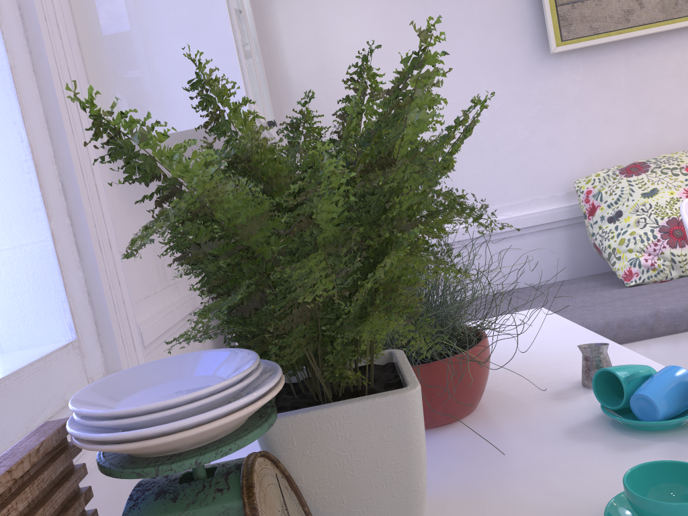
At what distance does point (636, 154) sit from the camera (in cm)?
251

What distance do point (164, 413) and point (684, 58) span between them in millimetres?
2748

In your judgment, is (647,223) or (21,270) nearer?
(21,270)

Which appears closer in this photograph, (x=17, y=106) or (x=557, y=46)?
(x=17, y=106)

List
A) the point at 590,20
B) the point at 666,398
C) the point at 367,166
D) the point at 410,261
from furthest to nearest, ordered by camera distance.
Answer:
the point at 590,20 > the point at 666,398 > the point at 410,261 > the point at 367,166

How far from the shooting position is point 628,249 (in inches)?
83.1

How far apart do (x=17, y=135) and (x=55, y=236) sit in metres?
0.22

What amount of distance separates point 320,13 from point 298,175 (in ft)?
6.89

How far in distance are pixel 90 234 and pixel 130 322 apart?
9.6 inches

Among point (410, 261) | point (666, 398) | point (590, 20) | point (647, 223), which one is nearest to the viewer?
point (410, 261)

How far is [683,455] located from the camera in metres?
0.67

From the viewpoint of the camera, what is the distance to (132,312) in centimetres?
146

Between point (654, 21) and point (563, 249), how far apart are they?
98cm

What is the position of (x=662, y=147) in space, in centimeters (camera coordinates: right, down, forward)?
(134, -47, 251)

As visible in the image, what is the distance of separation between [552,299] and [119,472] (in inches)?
77.7

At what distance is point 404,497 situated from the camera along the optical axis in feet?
1.87

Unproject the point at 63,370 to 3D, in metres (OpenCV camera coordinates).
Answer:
(-0.55, 0.22, 1.17)

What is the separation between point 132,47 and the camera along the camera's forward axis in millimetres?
1509

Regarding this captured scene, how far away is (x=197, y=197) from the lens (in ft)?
1.58

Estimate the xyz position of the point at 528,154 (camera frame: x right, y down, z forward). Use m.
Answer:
(0.77, -0.43, 2.50)

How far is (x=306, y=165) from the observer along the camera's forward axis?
0.65 m

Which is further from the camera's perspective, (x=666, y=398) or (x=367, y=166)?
(x=666, y=398)

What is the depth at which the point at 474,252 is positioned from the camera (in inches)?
99.5
